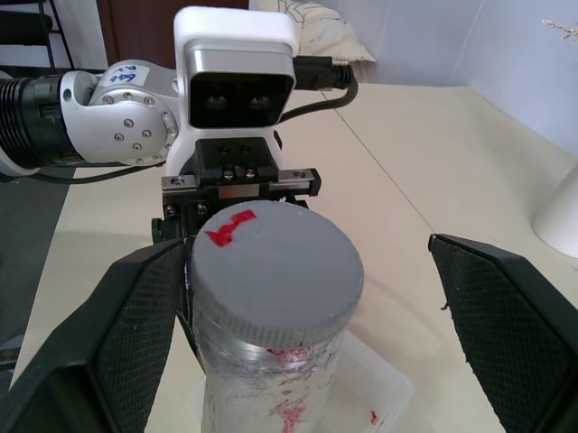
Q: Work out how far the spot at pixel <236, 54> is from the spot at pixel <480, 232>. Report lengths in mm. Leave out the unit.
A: 413
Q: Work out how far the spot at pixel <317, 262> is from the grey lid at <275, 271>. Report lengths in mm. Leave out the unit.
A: 12
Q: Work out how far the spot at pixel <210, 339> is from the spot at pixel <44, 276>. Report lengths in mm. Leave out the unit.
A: 279
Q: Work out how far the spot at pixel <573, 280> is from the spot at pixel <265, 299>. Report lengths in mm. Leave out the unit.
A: 456
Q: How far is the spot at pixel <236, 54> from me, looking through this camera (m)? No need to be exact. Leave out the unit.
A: 0.13
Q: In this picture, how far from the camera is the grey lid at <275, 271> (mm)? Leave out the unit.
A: 92
